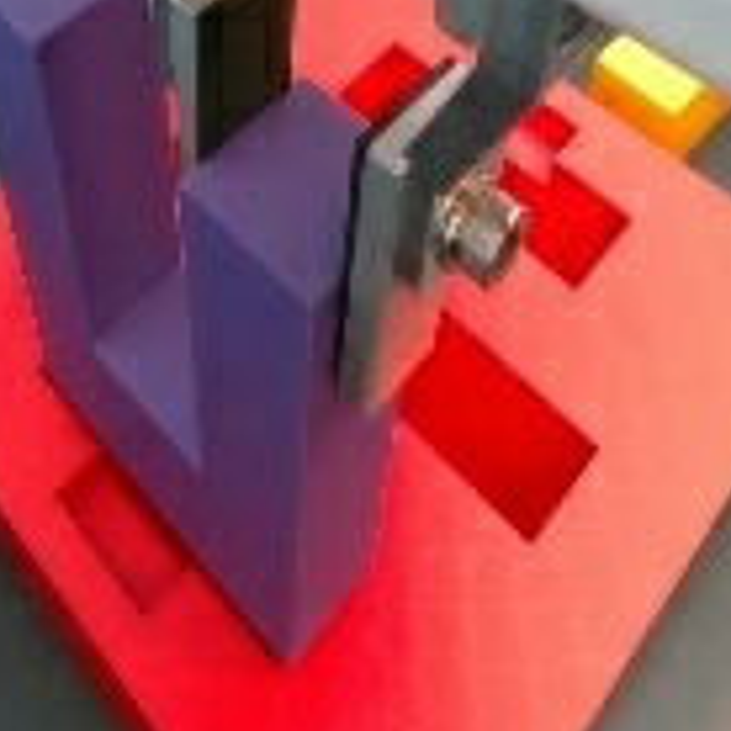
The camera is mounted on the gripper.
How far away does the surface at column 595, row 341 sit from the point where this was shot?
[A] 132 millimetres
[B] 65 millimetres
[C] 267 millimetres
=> C
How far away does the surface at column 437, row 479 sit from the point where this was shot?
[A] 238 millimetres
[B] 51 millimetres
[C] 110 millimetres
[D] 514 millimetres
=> A
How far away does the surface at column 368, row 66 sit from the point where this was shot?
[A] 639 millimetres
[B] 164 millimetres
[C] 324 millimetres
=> C
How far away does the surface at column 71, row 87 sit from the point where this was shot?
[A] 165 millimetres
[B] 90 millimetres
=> A
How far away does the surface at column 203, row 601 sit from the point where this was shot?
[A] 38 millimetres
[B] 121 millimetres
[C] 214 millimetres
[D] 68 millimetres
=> C
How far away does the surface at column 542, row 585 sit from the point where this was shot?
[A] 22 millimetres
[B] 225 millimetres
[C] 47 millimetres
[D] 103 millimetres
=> B
